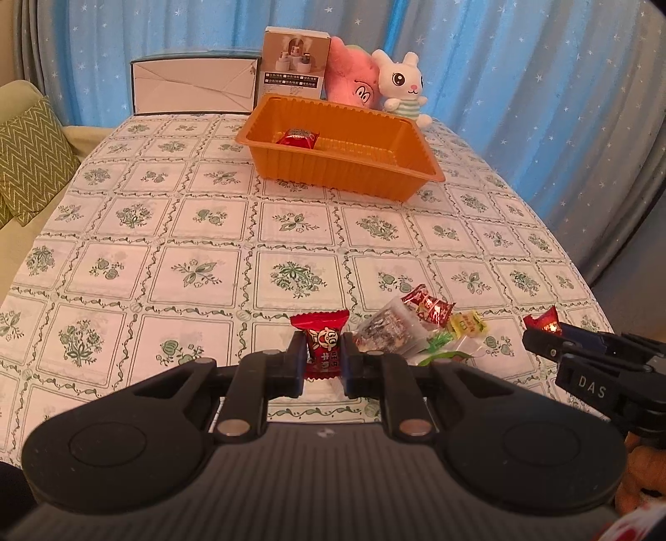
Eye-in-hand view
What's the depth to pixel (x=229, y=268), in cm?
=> Around 29.7 cm.
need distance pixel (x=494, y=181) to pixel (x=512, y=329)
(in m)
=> Around 0.381 m.
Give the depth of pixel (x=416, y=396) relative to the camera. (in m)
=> Around 0.073 m.
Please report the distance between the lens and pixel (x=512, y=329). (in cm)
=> Around 29.8 cm.
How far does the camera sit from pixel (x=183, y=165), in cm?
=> Around 40.7 cm.
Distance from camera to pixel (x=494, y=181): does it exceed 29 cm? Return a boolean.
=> True
